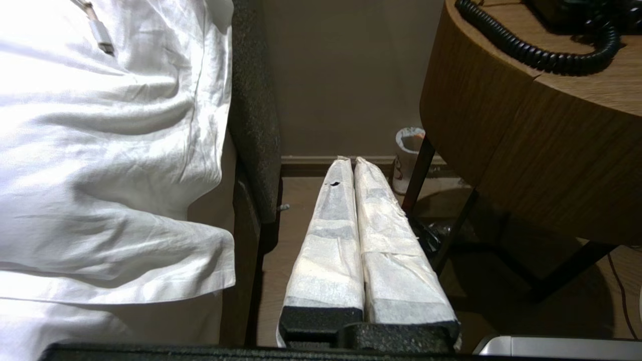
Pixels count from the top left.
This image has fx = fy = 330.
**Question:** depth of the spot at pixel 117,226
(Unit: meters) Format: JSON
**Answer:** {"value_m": 0.215}

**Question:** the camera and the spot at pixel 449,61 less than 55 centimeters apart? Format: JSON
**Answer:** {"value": true}

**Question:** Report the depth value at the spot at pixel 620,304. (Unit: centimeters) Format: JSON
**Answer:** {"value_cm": 72.8}

